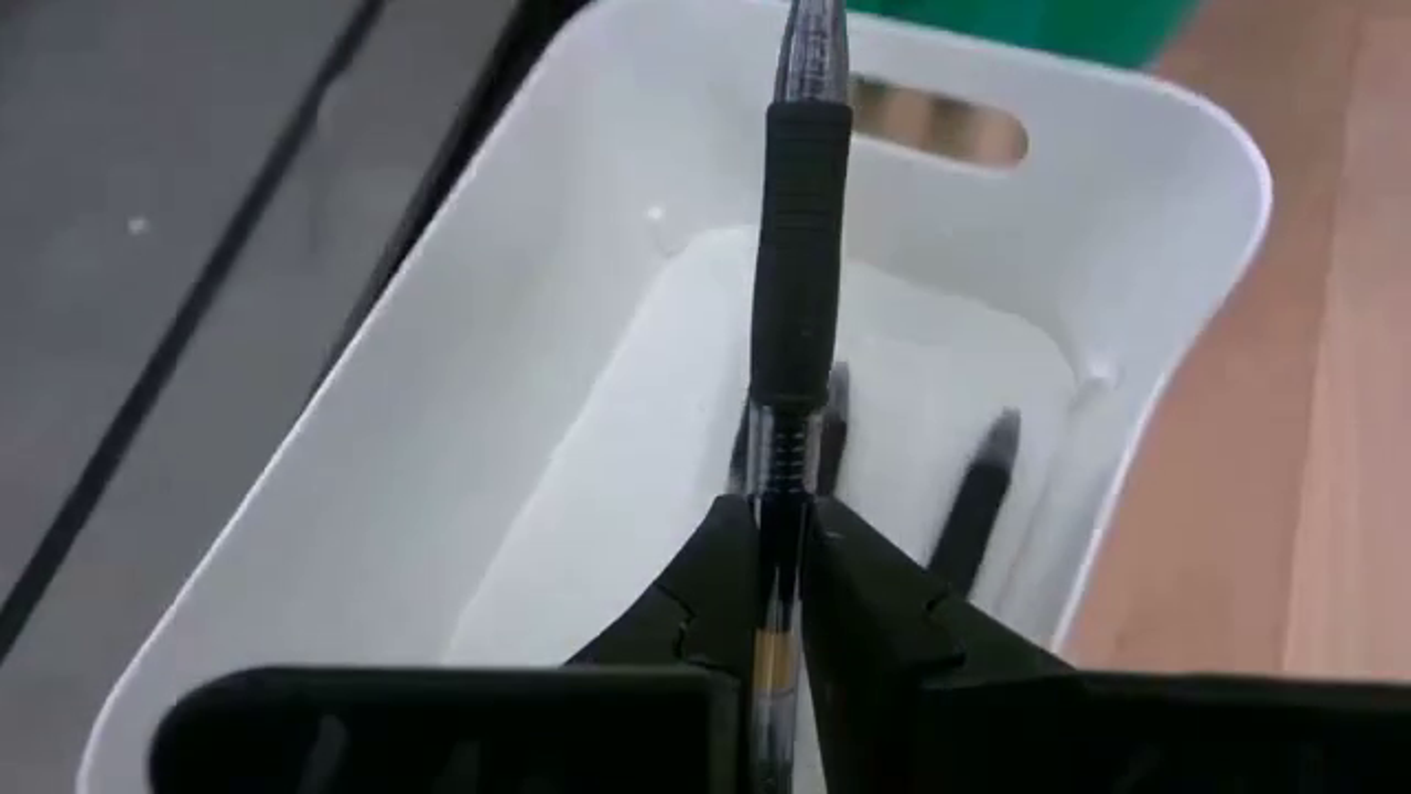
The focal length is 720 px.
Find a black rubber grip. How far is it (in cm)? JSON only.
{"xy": [810, 124], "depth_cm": 9.6}
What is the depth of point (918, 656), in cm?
6.1
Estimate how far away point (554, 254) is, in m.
0.173
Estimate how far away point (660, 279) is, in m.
0.213
